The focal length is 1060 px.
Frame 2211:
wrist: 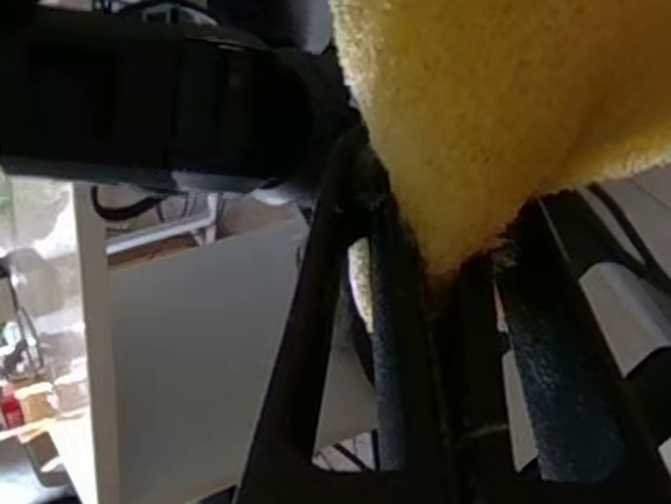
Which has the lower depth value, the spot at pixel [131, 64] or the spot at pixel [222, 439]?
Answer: the spot at pixel [131, 64]
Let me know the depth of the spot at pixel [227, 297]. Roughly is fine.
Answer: 7 ft
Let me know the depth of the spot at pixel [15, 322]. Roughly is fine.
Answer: 6 ft
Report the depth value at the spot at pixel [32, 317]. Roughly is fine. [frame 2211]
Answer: 6 ft
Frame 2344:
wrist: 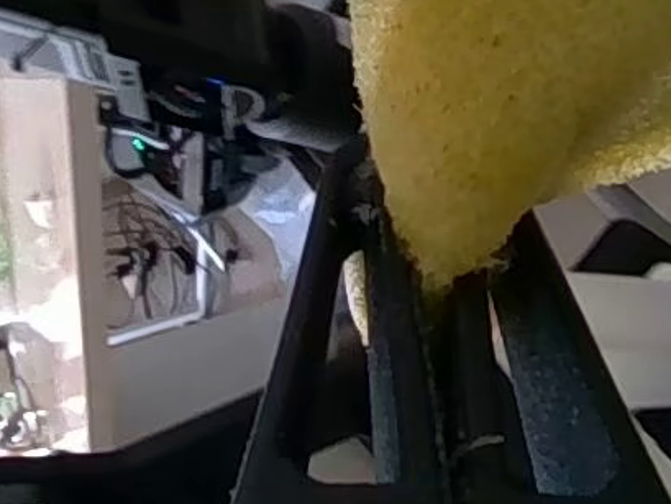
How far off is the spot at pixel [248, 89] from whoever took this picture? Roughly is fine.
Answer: 2 ft
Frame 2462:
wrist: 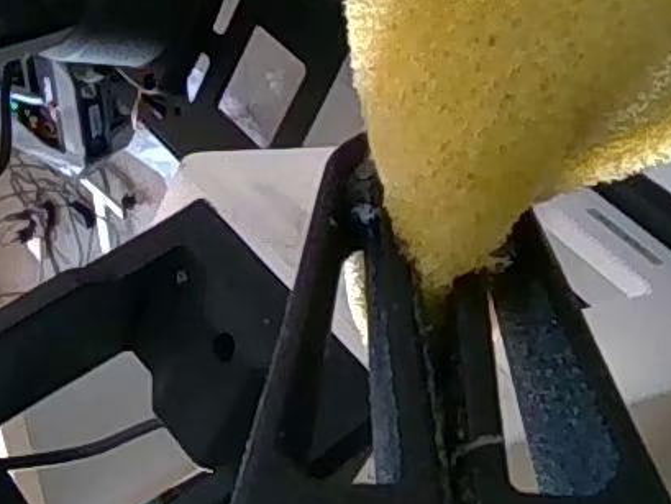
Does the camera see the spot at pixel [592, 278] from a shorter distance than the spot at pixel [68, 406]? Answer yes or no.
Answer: no
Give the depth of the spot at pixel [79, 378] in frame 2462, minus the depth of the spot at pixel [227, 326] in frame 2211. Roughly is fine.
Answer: -5 ft
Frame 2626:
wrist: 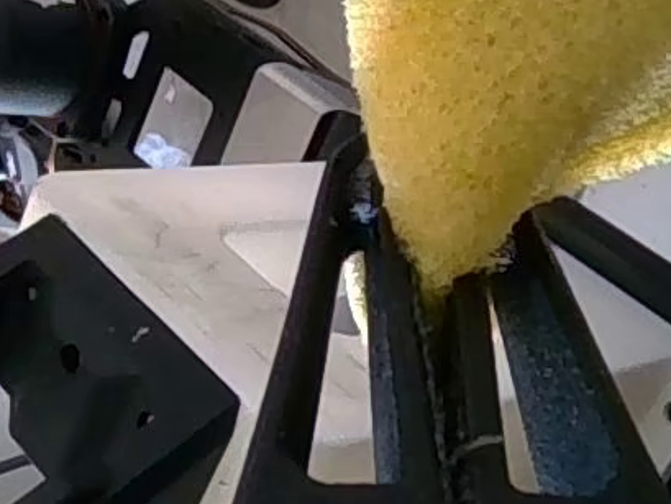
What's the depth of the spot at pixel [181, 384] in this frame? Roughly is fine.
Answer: 1 ft
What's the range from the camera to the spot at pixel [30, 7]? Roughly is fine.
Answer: 2 ft
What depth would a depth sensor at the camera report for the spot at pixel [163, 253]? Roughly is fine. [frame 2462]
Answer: 1 ft
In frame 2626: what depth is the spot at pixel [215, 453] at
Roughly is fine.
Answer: 1 ft
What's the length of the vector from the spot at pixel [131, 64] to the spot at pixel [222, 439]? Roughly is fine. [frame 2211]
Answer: 5 ft
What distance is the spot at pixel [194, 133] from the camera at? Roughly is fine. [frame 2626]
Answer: 2 ft
